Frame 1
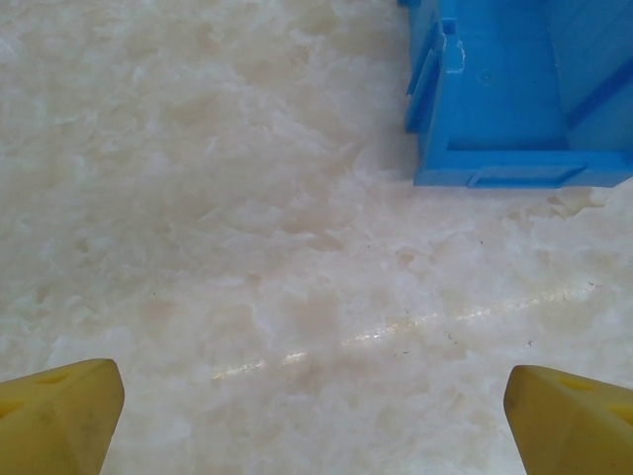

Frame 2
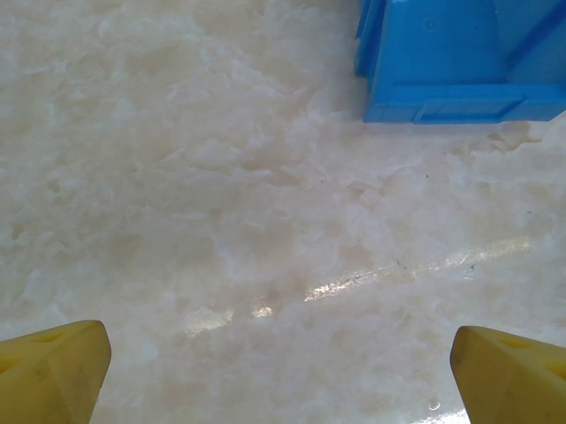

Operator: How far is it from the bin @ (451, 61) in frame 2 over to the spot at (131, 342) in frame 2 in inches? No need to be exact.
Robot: 15 inches.
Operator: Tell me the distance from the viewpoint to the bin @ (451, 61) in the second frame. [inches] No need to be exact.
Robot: 13 inches.
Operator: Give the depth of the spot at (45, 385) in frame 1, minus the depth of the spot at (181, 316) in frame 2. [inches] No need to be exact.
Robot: -8 inches.
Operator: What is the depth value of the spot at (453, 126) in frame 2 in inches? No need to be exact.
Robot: 12 inches.
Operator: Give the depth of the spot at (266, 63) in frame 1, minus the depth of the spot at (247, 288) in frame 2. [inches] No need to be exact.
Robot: 3 inches.
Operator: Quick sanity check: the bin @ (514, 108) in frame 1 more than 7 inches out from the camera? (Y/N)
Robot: Y.
